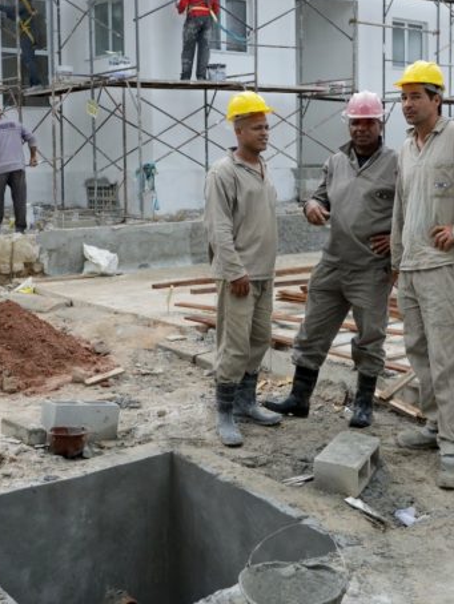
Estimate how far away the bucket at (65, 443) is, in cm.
448.4
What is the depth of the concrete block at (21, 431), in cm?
465.6
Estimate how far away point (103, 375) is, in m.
6.00
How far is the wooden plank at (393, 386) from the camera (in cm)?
505.5
